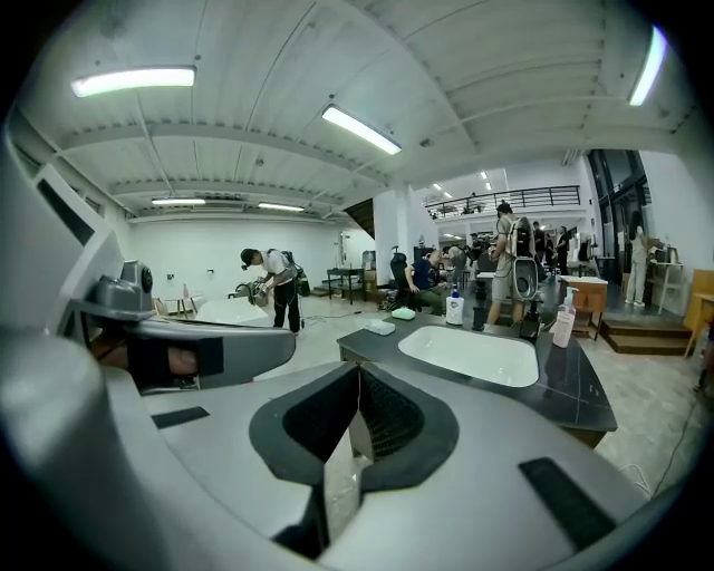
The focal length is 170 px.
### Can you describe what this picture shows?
A fisheye view from a gripper shows a dark counter with a white basin and bottles in a large bright room where several people are working.

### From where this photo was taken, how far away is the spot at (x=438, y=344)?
2.0 feet

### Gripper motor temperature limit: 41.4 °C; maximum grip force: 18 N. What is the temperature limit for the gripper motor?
The gripper motor's temperature limit is 41.4 °C.

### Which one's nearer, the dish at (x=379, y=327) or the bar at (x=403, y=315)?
The dish

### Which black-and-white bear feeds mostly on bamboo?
The giant panda

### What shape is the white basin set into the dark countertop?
Rounded rectangle

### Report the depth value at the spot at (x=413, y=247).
11.0 feet

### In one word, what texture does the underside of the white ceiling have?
Ridged

